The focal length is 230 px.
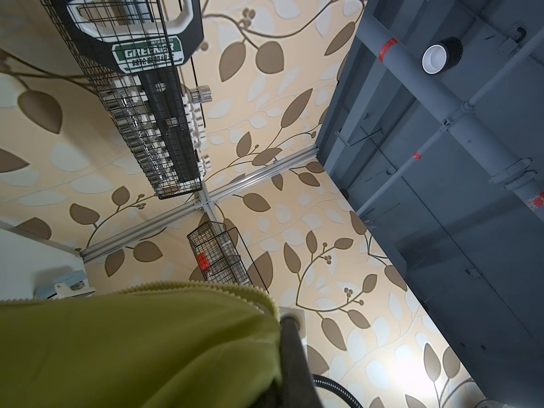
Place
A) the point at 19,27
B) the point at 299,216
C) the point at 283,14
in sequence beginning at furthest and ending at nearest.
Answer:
the point at 299,216, the point at 283,14, the point at 19,27

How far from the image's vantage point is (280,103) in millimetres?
696

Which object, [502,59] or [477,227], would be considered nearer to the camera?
[502,59]

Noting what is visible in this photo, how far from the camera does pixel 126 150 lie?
556 millimetres

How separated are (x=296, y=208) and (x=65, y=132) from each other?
2.320 ft

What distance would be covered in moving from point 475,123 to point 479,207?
1.395 meters

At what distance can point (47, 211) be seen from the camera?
57.5 centimetres

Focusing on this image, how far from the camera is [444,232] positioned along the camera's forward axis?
2785 millimetres

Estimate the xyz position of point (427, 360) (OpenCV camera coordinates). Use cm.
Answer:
(52.0, 48.6, 73.6)

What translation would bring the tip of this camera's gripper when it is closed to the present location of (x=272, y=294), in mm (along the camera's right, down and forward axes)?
(0, 241, 693)

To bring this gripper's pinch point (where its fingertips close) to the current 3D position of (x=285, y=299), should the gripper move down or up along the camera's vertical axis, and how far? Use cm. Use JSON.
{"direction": "down", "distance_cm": 25.7}

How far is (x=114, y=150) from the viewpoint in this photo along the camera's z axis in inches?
21.16

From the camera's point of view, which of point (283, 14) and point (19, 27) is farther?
point (283, 14)

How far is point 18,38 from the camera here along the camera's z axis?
325mm

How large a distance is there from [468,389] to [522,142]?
2.049m

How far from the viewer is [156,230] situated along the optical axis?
846 millimetres

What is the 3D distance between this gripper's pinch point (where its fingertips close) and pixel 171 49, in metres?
0.307

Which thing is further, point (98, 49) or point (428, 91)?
point (428, 91)

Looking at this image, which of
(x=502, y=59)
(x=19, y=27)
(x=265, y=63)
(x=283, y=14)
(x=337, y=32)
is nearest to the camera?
(x=19, y=27)

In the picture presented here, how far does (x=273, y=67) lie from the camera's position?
578mm

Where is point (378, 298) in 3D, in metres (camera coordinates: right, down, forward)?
(0.386, 0.319, 0.807)

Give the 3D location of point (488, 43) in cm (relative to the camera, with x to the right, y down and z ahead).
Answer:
(174.6, -120.9, 175.9)

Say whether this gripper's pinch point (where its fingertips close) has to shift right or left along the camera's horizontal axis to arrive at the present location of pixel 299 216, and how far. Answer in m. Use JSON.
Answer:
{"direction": "right", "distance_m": 0.112}

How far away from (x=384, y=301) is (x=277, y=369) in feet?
2.902

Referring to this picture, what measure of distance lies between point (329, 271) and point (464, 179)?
97.96 inches

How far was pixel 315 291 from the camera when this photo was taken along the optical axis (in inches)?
31.63

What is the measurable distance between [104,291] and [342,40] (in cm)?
102.3
